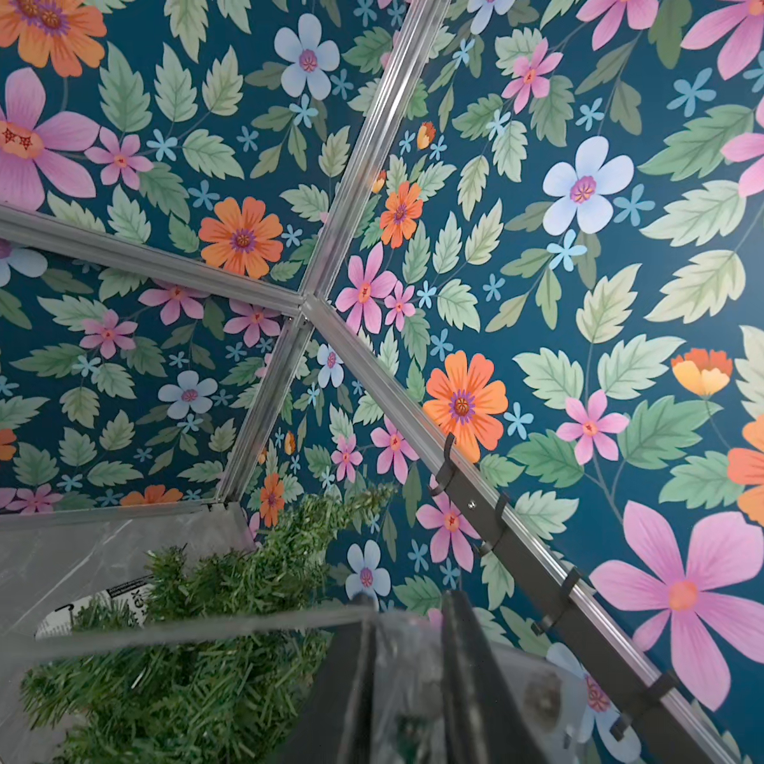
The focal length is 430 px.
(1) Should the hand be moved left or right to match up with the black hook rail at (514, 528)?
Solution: Right.
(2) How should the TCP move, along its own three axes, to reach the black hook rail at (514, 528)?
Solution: Right by 107 mm; down by 214 mm; forward by 236 mm.
